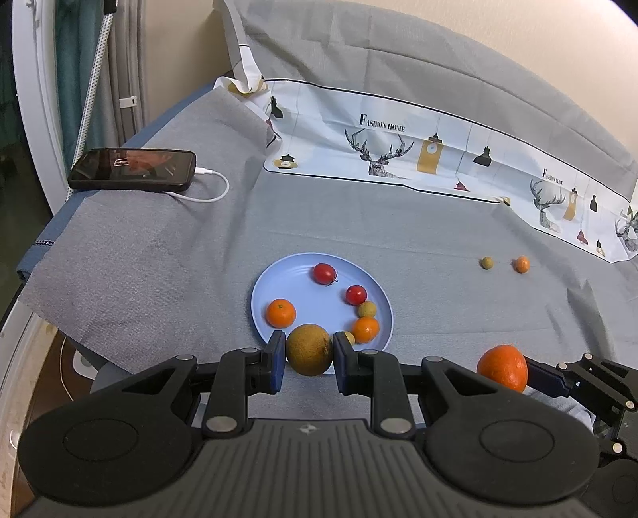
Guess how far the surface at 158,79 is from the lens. Approx. 79.0 centimeters
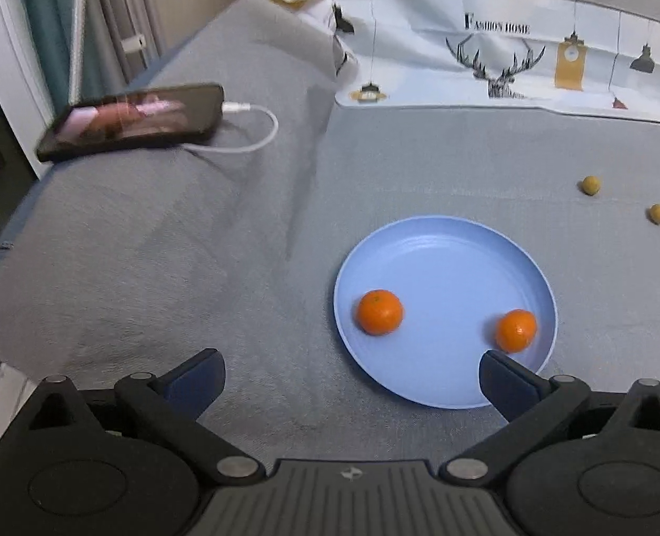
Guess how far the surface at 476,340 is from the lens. Approx. 32.1 centimeters
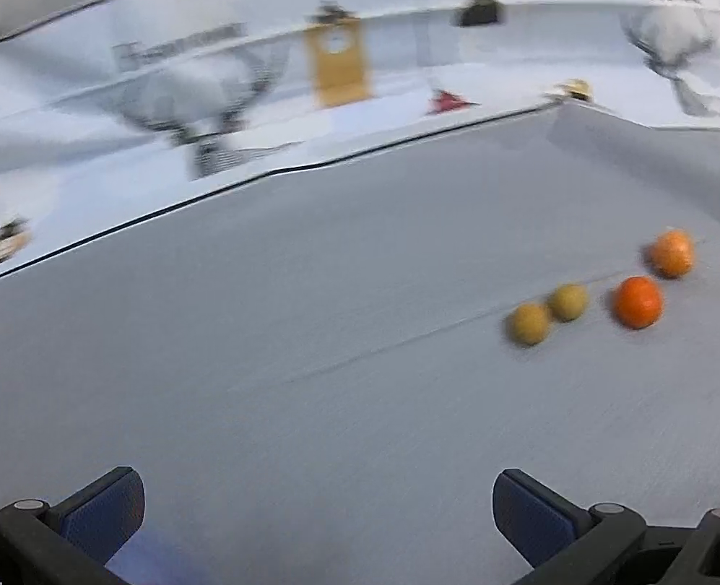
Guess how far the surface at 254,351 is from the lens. Approx. 36.3 centimeters
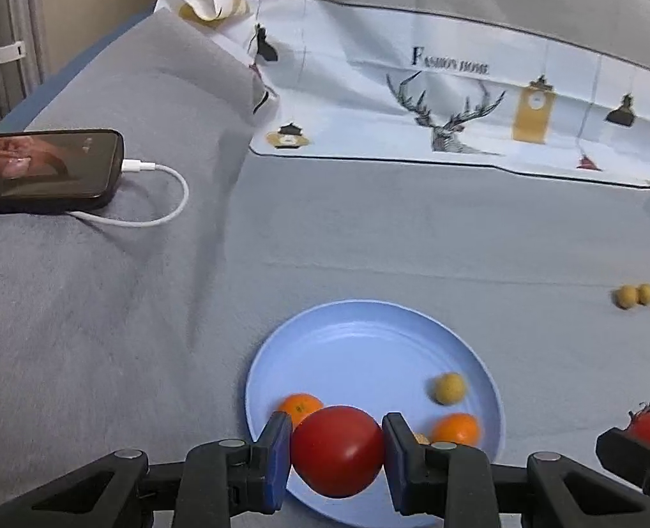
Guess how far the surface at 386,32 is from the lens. Approx. 63.7 centimeters
